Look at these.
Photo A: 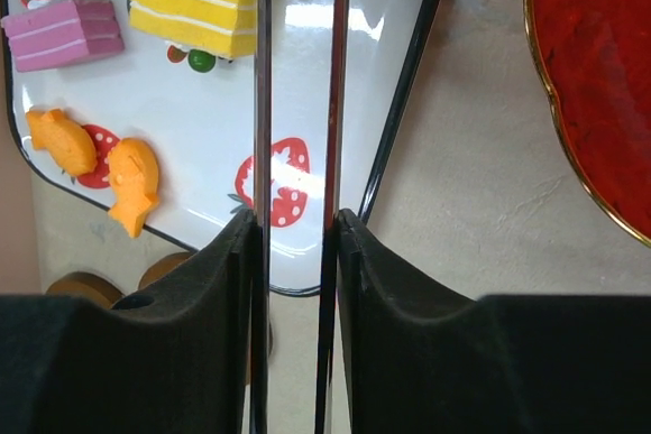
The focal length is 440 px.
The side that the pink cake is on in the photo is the left.
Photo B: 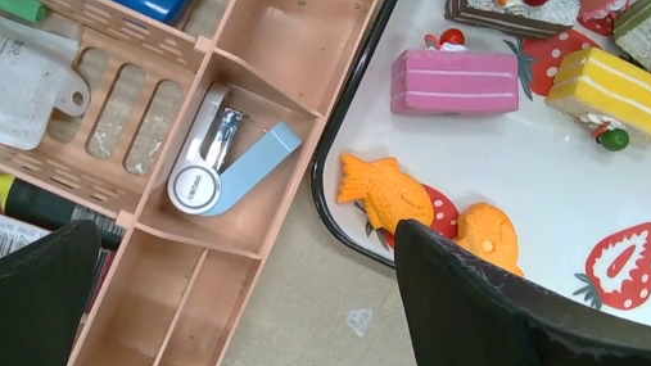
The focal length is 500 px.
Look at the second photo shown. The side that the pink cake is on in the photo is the right.
